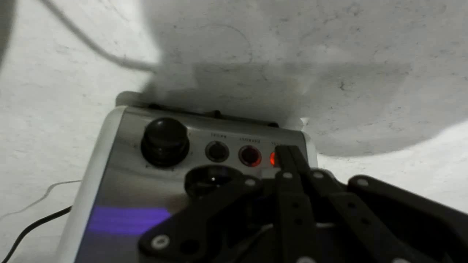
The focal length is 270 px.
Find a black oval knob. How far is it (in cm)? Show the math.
Location: (165, 141)
Endpoints: (165, 117), (165, 166)
Size in the image = 166 - 117 = 49 px
Real size ≈ 3.0 cm
Distance from the camera = focal length · real size / size in the image = 270 · 3.0 / 49 = 16.5 cm
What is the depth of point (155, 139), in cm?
15.5
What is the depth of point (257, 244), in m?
0.086
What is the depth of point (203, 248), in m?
0.087
